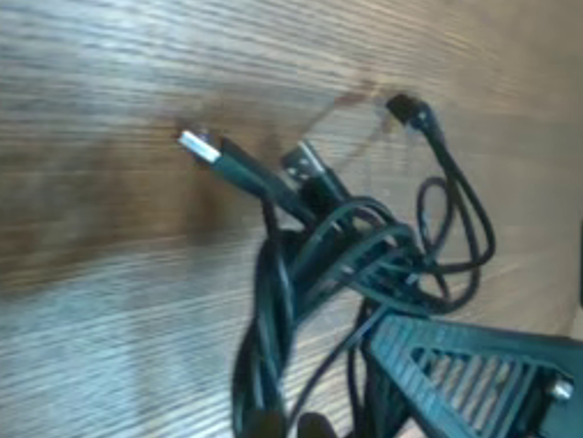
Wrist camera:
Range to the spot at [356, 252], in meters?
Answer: 0.242 m.
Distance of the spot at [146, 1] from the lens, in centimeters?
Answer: 20.8 cm.
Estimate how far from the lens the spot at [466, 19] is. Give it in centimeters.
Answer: 38.0 cm.
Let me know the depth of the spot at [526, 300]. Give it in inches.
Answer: 26.2 in.
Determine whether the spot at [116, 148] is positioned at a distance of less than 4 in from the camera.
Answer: No.
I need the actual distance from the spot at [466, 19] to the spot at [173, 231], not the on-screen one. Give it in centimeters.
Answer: 21.2 cm.
